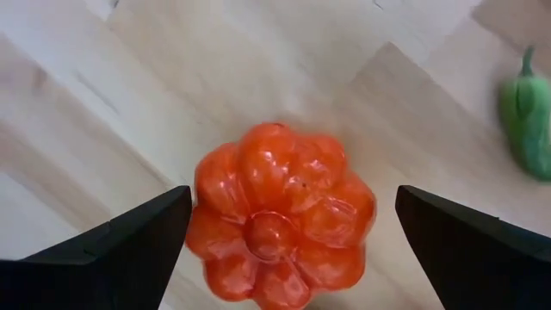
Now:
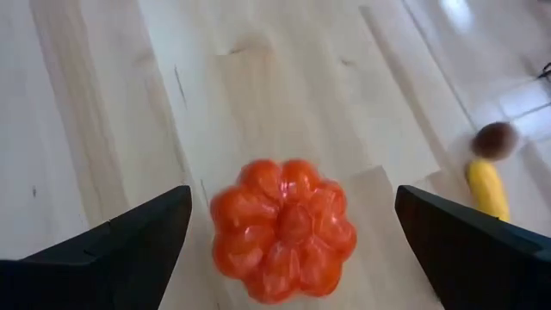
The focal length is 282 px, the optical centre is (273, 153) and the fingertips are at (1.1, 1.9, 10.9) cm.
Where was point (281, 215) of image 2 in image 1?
[250, 234]
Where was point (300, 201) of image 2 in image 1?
[265, 207]
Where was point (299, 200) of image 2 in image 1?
[262, 207]
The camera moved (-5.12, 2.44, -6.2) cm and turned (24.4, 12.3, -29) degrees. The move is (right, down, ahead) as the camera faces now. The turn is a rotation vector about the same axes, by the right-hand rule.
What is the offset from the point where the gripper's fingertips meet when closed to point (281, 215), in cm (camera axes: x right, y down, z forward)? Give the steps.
In image 1: (250, 234)
Lens distortion: small
Without the rotation = (250, 234) rotated by (-24.4, -12.3, 29) degrees = (89, 349)
Disparity in x = 89 − 281 = -192 px
Pixels from centre = 89 − 273 = -184 px
Depth = (focal length × move right − pixels from centre × move ahead) ÷ disparity = (282 × (-5.12) − (-184) × (-6.2)) ÷ (-192) = (-1443.84 − 1140.8) ÷ (-192) = -2584.64 ÷ (-192) = 13.5 cm
Right of the camera = (x − centre x) × depth ÷ focal length = (281 − 273) × 13.5 ÷ 282 = 0.4 cm
Down from the camera = (y − centre y) × depth ÷ focal length = (215 − 153) × 13.5 ÷ 282 = 3.0 cm
From the fingertips = (right, down, depth) − fingertips = (0.4, 3.0, 13.5) − (1.1, 1.9, 10.9) = (-0.7, 1.1, 2.6) cm
Between the fingers? no
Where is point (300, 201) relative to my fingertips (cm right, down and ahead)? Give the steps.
In image 1: (265, 207)
Lens distortion: small
Without the rotation = (265, 207) rotated by (-24.4, -12.3, 29) degrees = (130, 321)
Disparity in x = 130 − 300 = -170 px
Pixels from centre = 130 − 273 = -143 px
Depth = (focal length × move right − pixels from centre × move ahead) ÷ disparity = (282 × (-5.12) − (-143) × (-6.2)) ÷ (-170) = (-1443.84 − 886.6) ÷ (-170) = -2330.44 ÷ (-170) = 13.7 cm
Right of the camera = (x − centre x) × depth ÷ focal length = (300 − 273) × 13.7 ÷ 282 = 1.3 cm
Down from the camera = (y − centre y) × depth ÷ focal length = (201 − 153) × 13.7 ÷ 282 = 2.3 cm
From the fingertips = (right, down, depth) − fingertips = (1.3, 2.3, 13.7) − (1.1, 1.9, 10.9) = (0.2, 0.4, 2.8) cm
Between the fingers? no
